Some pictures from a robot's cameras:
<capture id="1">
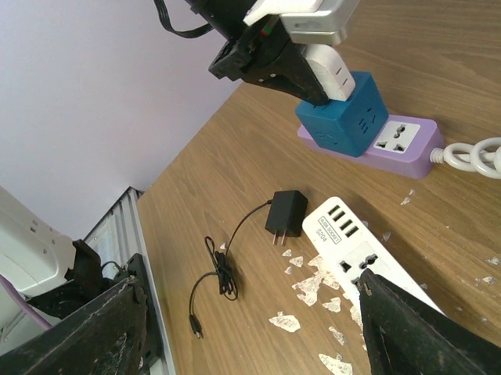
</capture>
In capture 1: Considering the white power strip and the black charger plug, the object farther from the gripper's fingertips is the black charger plug.
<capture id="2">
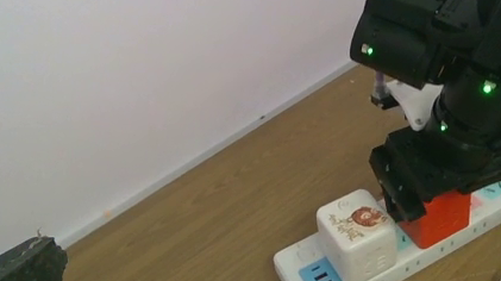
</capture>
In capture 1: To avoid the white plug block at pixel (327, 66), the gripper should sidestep left.
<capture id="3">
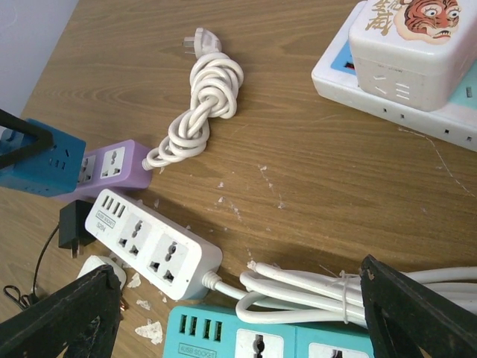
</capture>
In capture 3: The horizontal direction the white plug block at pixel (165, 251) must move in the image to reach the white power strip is right.
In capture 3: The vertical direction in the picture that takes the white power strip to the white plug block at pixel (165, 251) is down.
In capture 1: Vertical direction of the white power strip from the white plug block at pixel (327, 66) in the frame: down
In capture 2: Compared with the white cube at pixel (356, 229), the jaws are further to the left in the image.
